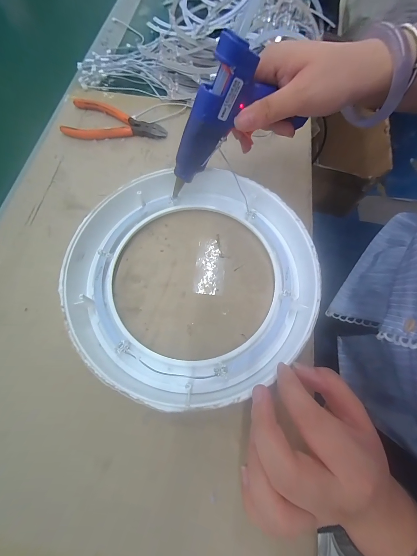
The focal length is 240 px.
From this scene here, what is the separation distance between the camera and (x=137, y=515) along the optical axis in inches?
7.03

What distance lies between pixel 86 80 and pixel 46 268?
10.95 inches

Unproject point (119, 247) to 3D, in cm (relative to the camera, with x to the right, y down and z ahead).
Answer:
(-8.7, -3.1, 23.6)

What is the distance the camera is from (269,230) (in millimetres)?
243

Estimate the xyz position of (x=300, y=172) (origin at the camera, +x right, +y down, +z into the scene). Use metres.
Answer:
(0.112, -0.129, 0.282)

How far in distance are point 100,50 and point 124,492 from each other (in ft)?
1.782

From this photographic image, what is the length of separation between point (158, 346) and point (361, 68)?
0.879 ft

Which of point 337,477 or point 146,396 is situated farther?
point 146,396

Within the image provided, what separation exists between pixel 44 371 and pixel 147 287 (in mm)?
114

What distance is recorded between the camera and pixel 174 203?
25.3 cm

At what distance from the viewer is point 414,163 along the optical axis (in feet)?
3.928

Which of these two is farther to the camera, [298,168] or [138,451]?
[298,168]

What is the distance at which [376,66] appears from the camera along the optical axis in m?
0.172

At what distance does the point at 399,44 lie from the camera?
0.574ft

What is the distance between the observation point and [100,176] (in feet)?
0.911

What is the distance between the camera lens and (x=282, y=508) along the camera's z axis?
11.7 centimetres

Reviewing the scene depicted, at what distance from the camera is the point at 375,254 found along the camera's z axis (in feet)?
1.154

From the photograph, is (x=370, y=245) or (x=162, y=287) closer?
(x=162, y=287)

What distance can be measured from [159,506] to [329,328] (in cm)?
28.1

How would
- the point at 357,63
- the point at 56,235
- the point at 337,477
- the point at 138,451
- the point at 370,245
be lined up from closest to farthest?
the point at 337,477 → the point at 357,63 → the point at 138,451 → the point at 56,235 → the point at 370,245

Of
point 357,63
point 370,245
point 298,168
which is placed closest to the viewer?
point 357,63

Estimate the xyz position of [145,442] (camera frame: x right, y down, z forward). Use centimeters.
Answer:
(-5.7, 15.0, 22.2)

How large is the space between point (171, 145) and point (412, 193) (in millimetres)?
1542
